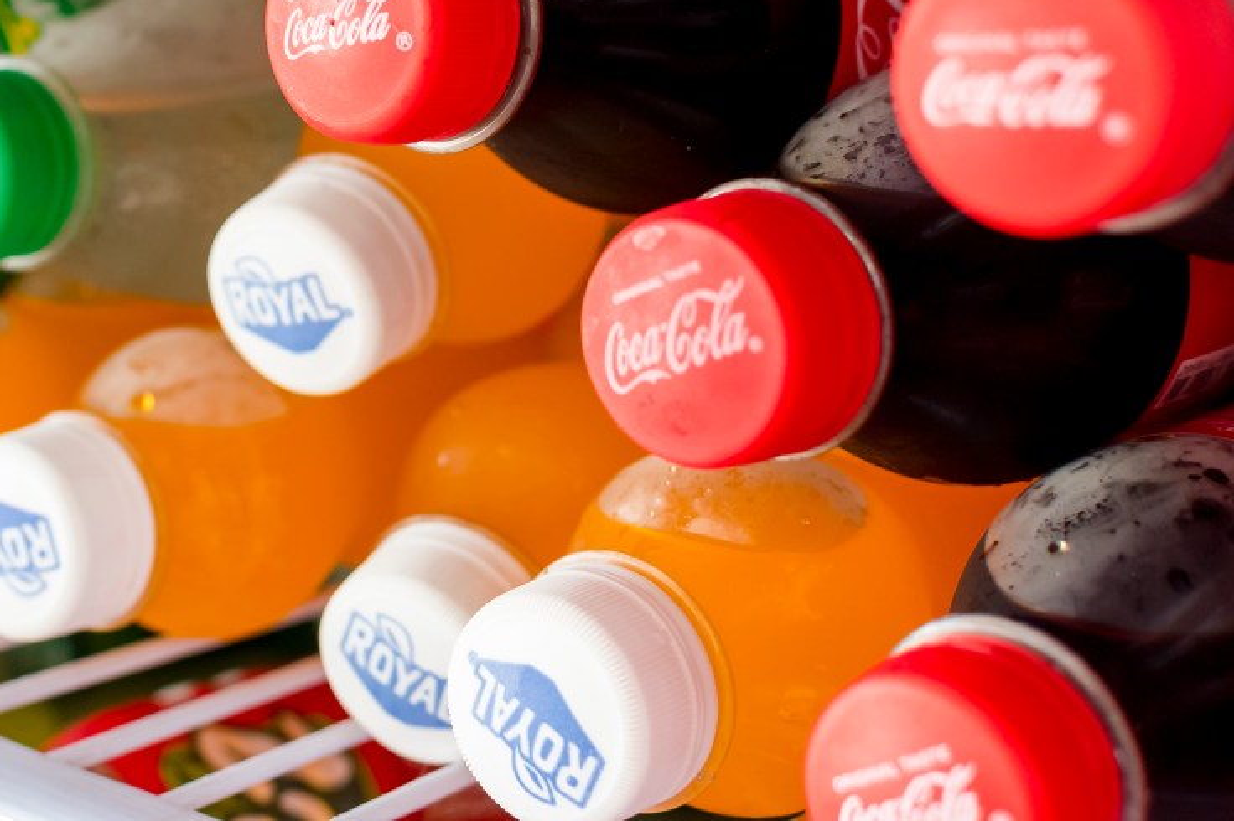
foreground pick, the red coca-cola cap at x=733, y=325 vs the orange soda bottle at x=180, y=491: red coca-cola cap
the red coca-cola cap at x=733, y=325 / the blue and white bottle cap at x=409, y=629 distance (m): 0.09
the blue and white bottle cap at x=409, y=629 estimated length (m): 0.03
